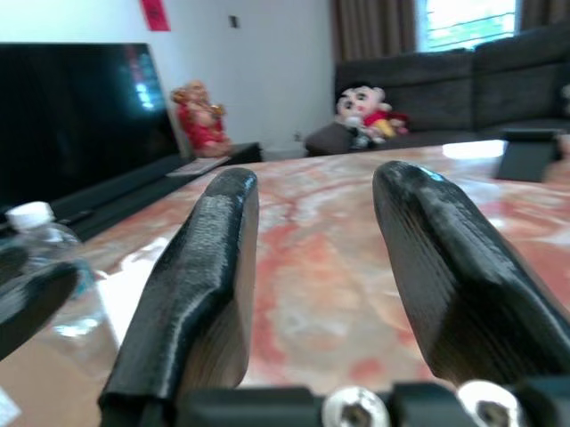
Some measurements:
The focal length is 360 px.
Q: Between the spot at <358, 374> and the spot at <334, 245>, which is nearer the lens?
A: the spot at <358, 374>
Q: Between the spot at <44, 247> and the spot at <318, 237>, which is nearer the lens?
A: the spot at <44, 247>
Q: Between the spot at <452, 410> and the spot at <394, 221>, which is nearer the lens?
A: the spot at <452, 410>
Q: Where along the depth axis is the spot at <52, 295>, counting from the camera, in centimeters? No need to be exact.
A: That's 18 centimetres.
